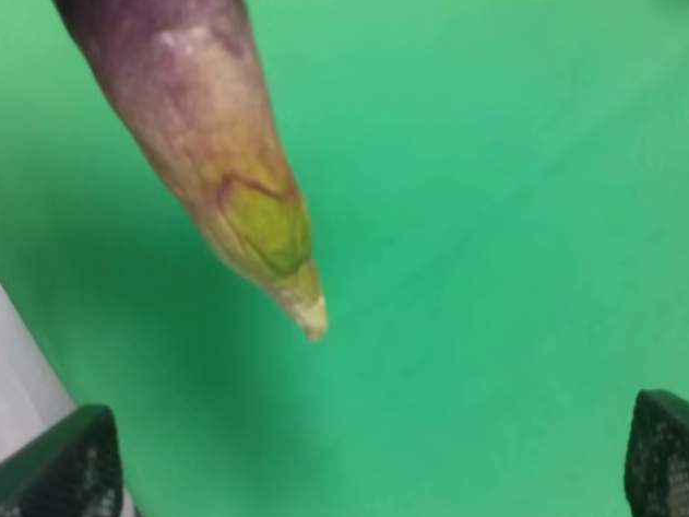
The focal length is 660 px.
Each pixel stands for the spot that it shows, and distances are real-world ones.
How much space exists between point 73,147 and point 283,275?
9.79 inches

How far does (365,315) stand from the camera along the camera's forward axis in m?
0.391

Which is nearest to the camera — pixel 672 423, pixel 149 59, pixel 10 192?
pixel 672 423

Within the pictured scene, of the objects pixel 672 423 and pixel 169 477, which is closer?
pixel 672 423

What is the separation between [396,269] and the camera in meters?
0.394

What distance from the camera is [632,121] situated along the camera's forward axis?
0.417 m

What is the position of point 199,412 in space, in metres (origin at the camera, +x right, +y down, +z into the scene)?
(-0.082, 0.087, 0.377)

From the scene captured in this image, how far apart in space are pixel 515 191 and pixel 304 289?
0.261 m

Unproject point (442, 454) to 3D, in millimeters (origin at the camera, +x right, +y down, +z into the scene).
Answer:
(58, 116, 395)

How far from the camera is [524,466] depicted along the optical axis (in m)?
0.402

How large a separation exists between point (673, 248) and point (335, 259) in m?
0.213

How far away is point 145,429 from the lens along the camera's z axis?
14.68 inches

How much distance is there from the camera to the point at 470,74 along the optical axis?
15.84 inches

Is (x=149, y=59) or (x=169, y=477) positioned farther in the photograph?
(x=169, y=477)

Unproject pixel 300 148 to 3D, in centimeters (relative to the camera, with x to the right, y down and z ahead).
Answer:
(-2.5, -6.4, 38.7)

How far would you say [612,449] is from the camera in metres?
0.410

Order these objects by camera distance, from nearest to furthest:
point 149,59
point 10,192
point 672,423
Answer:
point 672,423 → point 149,59 → point 10,192

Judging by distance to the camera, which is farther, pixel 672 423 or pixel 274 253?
pixel 274 253

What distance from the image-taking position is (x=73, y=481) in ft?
0.359

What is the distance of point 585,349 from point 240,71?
321 millimetres

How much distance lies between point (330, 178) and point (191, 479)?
18.7cm

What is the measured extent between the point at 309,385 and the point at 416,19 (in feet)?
0.738

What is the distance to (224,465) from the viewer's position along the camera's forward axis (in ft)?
1.239
